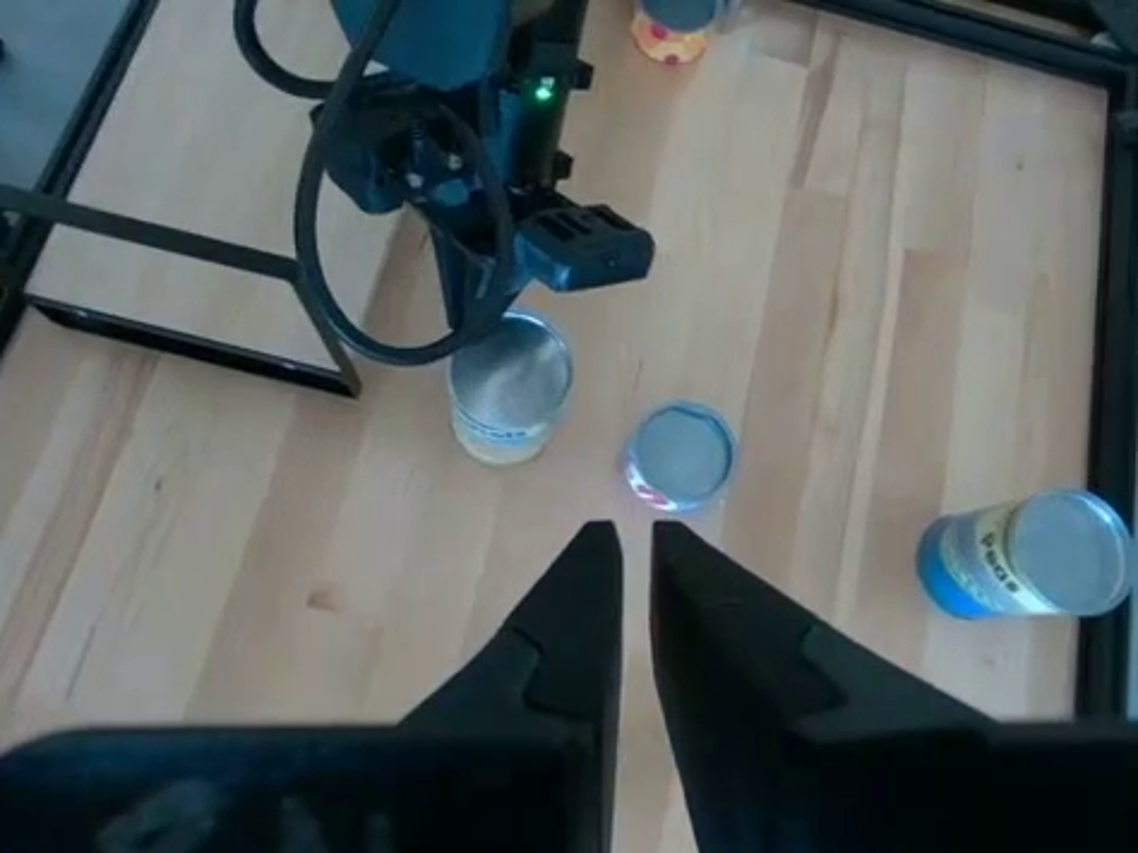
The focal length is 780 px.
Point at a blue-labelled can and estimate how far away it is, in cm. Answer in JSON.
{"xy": [1021, 556], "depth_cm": 41.5}
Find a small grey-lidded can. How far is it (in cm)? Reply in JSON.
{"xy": [510, 371], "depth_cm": 41.7}
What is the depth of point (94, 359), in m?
0.50
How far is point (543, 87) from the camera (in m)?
0.34
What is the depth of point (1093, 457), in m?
0.53
